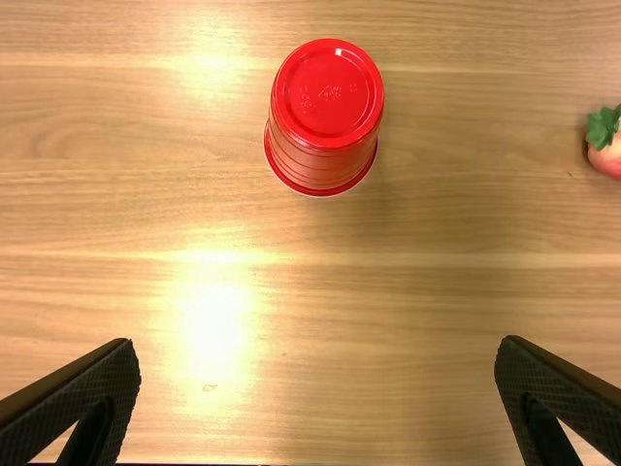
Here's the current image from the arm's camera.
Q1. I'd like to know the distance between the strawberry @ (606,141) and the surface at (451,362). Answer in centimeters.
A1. I'd say 21.8 cm.

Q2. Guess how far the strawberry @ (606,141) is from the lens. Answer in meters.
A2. The depth is 0.295 m.

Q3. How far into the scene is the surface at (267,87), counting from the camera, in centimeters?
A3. That's 32.0 cm.

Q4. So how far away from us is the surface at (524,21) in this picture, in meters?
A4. Approximately 0.326 m.

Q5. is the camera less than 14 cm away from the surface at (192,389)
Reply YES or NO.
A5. NO

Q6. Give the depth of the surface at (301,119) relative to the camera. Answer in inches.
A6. Roughly 8.3 in.

